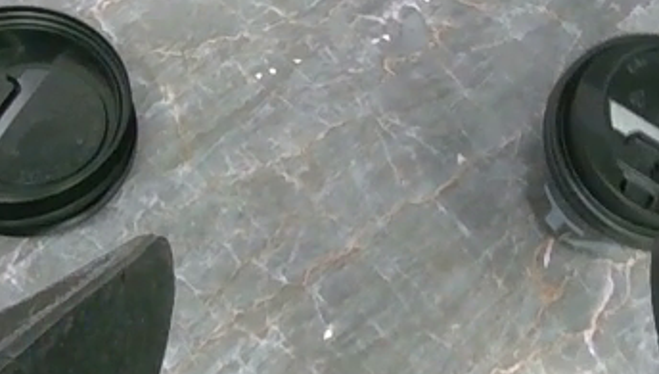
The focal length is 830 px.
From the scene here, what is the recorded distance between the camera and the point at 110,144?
1.207 feet

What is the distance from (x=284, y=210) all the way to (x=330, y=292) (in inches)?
1.78

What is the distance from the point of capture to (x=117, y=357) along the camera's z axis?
12.6 centimetres

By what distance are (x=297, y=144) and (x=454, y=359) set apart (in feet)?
0.418

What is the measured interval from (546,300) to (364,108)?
0.130 metres

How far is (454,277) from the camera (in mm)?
395

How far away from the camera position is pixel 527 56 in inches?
16.75

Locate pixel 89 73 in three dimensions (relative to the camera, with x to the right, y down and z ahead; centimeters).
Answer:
(-10.6, -5.1, 38.1)

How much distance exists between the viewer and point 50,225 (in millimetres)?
371

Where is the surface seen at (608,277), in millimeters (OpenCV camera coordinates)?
(137, 44, 396)

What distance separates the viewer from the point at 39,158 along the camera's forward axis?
36.6 cm

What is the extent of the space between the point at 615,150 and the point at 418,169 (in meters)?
0.122

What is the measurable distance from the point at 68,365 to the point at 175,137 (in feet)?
1.009

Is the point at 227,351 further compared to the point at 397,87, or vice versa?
the point at 397,87

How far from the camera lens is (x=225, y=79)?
16.49 inches

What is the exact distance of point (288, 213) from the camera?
0.402 meters

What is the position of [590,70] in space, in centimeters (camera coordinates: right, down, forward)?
(10.3, -4.6, 31.4)

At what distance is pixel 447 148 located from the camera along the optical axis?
16.19 inches

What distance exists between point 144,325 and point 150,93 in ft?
0.957
